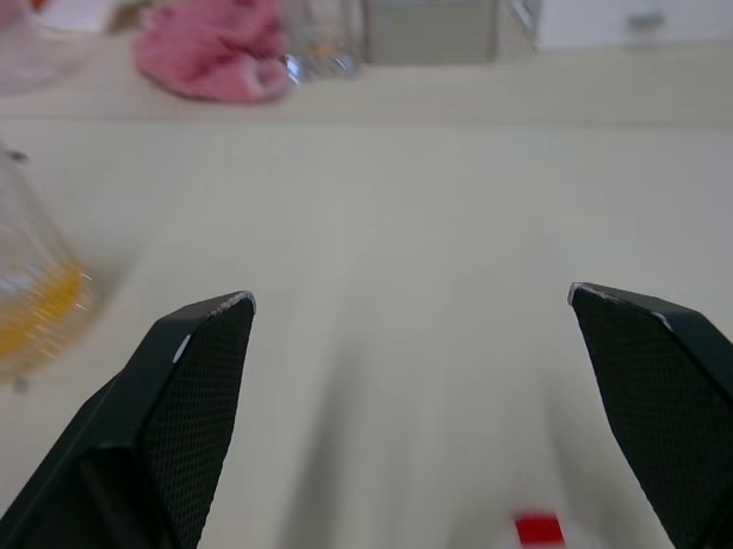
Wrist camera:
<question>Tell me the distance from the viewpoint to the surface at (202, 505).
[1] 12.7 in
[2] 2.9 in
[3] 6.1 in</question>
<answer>2</answer>
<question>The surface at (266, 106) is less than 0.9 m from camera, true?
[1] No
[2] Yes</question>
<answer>2</answer>
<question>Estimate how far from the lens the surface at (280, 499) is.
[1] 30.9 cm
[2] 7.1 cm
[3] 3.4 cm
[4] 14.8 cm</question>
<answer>4</answer>
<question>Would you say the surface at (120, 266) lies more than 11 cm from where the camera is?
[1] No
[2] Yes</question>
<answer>2</answer>
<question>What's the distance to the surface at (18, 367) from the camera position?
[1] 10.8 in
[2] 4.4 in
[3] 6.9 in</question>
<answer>3</answer>
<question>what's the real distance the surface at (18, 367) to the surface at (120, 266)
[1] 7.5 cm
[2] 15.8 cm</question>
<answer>1</answer>
